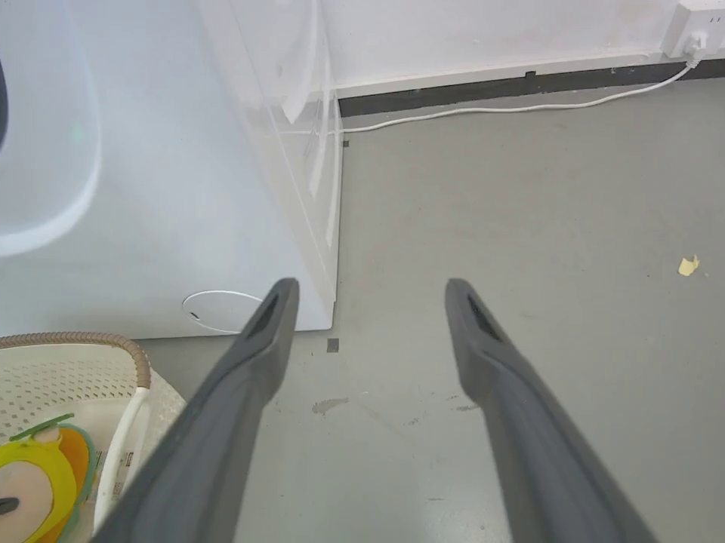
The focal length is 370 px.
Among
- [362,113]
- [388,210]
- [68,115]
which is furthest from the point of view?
[362,113]

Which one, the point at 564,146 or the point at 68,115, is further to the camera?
the point at 564,146

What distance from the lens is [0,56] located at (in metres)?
0.218

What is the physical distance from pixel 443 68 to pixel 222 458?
2.684ft

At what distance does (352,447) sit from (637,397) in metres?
0.341

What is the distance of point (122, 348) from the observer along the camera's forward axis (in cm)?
37.2

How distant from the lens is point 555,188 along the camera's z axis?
0.620 metres

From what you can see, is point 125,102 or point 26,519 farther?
point 26,519

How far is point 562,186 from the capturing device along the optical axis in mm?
622

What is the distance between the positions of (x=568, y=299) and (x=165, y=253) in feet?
1.642

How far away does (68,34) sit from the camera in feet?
0.680

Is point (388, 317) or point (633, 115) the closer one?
point (388, 317)

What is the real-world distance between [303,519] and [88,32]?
0.461 metres

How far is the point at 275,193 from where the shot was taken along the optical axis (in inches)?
11.59

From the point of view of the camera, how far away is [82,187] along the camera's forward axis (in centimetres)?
29.8

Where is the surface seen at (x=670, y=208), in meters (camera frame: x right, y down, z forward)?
(0.481, -0.099, 0.568)

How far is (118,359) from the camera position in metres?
0.403

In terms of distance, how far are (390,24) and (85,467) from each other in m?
0.816

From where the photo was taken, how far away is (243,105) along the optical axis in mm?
238

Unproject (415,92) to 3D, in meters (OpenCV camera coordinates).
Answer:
(0.109, -0.376, 0.768)

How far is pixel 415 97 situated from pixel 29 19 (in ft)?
2.261

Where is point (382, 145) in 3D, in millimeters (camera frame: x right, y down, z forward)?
(38, -256, 746)

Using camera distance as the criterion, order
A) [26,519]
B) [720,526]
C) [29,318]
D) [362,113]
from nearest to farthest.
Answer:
[26,519] → [720,526] → [29,318] → [362,113]
